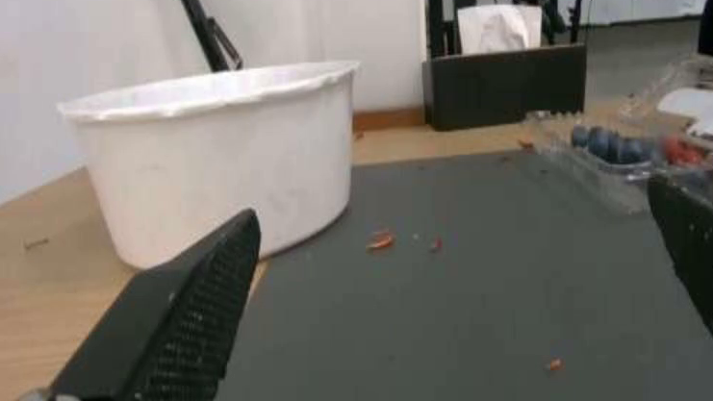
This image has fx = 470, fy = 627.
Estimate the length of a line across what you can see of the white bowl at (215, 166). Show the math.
True size ≈ 17.9 cm
Edge pixels: (92, 180), (351, 151)
Apparent size = √((351 − 92)² + (180 − 151)²) = 261 px
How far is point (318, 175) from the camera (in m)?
0.34
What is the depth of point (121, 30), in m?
0.71
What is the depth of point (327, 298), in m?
0.27
